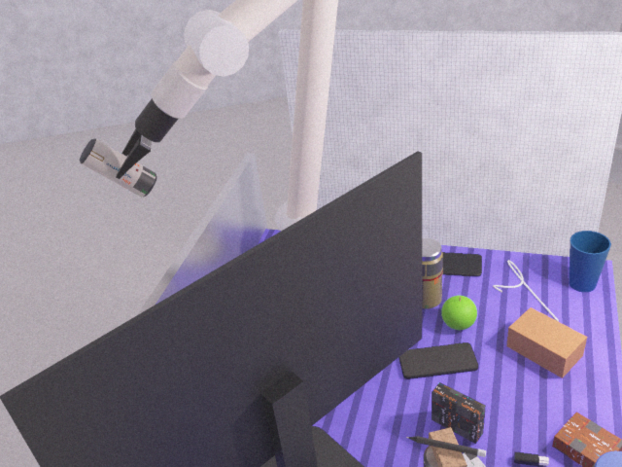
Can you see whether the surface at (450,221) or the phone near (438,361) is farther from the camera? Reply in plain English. The surface at (450,221), it's more distant.
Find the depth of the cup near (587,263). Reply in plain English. 1.34 metres or so.
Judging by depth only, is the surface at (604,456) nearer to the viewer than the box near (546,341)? yes
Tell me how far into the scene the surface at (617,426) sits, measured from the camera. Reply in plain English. It's about 1.13 metres away.
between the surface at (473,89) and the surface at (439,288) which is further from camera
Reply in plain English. I'd go with the surface at (473,89).
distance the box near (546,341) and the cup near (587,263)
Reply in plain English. Roughly 0.22 metres in a straight line.
